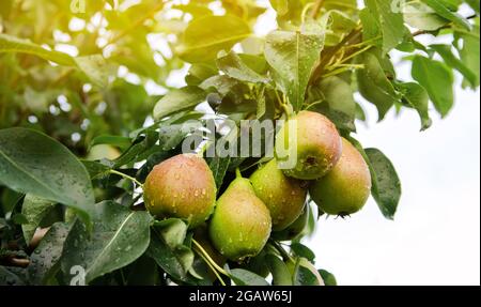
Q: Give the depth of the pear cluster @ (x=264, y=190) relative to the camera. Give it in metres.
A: 0.95 metres, roughly.
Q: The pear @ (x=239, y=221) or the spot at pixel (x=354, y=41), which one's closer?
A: It's the pear @ (x=239, y=221).
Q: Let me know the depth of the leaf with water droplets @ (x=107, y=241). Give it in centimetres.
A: It's roughly 85 centimetres from the lens.
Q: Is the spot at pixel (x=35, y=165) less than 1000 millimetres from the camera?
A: yes
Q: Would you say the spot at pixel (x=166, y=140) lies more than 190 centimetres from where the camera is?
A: no
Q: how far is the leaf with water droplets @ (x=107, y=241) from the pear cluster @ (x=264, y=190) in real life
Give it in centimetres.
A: Roughly 18 centimetres.
